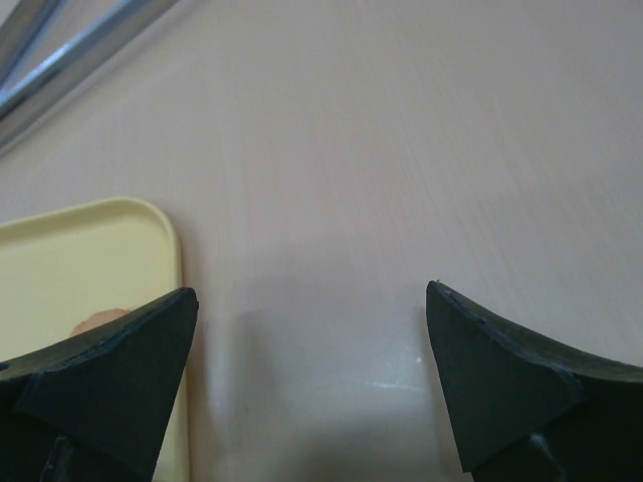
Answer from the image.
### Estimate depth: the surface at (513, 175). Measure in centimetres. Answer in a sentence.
The depth of the surface at (513, 175) is 18.9 centimetres.

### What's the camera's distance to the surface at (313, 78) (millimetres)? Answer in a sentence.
The distance from the camera to the surface at (313, 78) is 231 millimetres.

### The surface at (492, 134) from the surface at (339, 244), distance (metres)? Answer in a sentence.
The 3D distance between the surface at (492, 134) and the surface at (339, 244) comes to 0.098 metres.

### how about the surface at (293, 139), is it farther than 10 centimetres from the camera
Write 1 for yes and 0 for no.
1

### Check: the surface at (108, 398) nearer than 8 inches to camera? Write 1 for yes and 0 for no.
1

